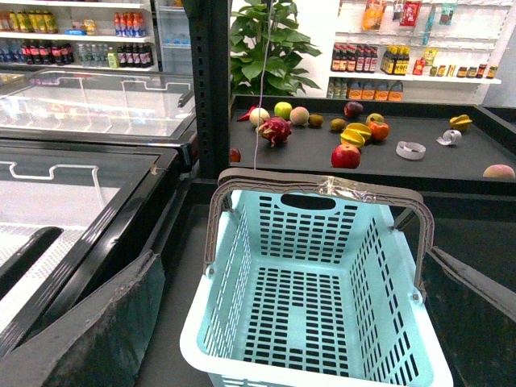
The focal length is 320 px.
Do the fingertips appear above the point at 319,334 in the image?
yes

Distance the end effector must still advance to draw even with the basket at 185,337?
0.154 meters

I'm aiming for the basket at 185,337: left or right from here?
left

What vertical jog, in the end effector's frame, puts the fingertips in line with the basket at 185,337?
0.248 meters down

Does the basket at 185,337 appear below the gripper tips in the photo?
yes

